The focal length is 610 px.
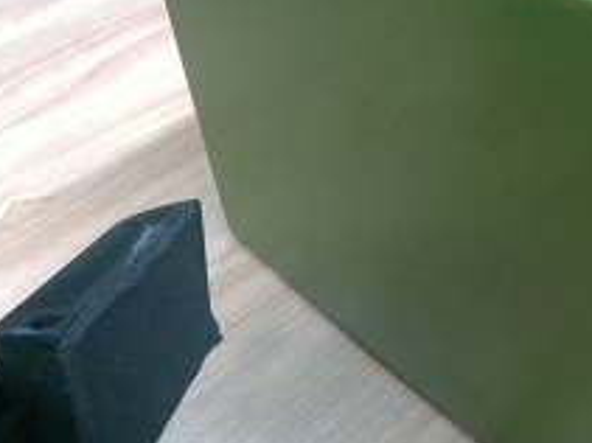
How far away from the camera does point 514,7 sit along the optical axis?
7.5 cm

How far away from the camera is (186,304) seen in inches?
3.64

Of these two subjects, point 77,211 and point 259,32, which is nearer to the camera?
point 259,32

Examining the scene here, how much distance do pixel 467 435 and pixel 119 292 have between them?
0.12 metres

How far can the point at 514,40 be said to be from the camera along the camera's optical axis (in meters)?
0.08

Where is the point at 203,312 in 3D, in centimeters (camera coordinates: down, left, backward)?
(1.4, 1.4, -9.8)

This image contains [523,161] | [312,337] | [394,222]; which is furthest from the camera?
[312,337]

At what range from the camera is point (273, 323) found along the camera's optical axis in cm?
19.2

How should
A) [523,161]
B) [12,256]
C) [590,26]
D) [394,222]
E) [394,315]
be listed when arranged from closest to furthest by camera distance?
[590,26], [523,161], [394,222], [394,315], [12,256]

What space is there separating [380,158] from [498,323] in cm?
4.1

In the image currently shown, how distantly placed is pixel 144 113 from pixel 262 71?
14.3 centimetres

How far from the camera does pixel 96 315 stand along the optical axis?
0.235ft

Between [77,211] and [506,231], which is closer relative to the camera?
[506,231]

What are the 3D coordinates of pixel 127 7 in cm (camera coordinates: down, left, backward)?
(-10.9, 8.4, -32.6)

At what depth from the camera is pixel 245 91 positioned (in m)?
0.15

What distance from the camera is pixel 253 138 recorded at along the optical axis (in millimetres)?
157

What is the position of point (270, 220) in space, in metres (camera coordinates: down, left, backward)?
(0.000, 0.007, -0.179)

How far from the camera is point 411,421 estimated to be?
166 mm

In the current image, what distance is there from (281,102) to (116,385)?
0.08 meters

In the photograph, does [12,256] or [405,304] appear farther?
[12,256]

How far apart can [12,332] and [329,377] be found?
12.2 cm

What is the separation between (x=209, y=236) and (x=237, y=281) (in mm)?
23

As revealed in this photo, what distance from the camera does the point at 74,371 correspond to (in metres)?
0.07
